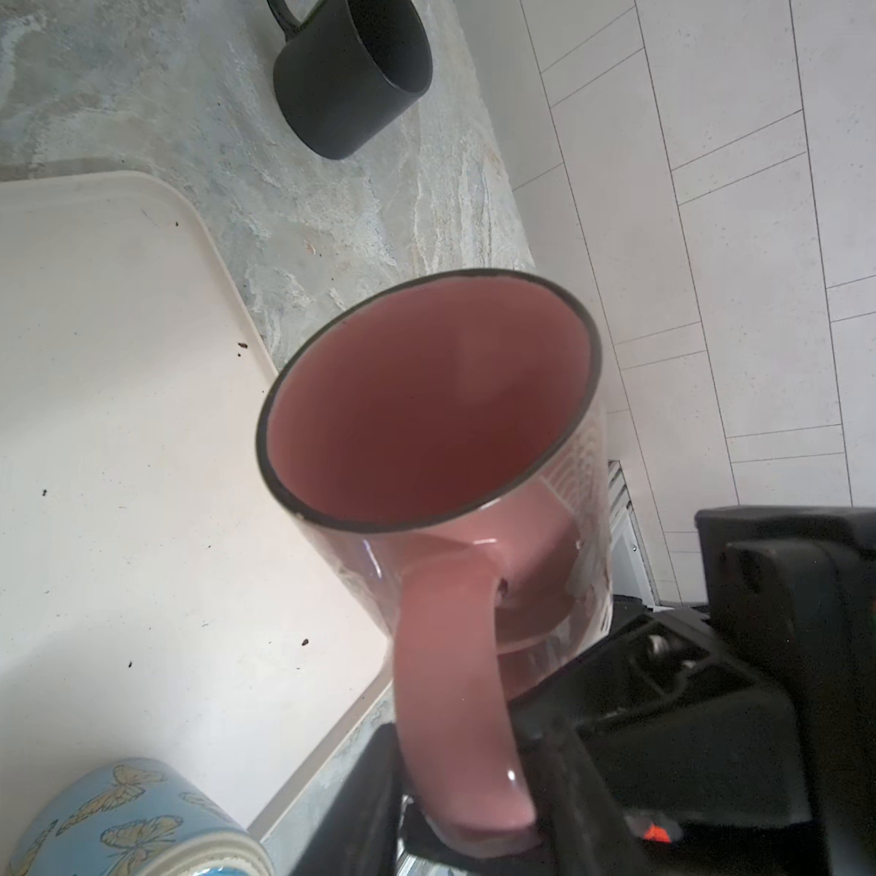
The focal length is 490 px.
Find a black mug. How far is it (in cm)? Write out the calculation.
Position in the image: (352, 71)
Endpoints: (273, 79), (431, 79)
Apparent span = 431 − 273 = 158 px
Real span ≈ 12.0 cm
Depth = focal length × real span / apparent span = 490 × 12.0 / 158 = 37.2 cm
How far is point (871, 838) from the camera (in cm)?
7.6
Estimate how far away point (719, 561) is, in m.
0.115
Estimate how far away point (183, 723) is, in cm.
30.3
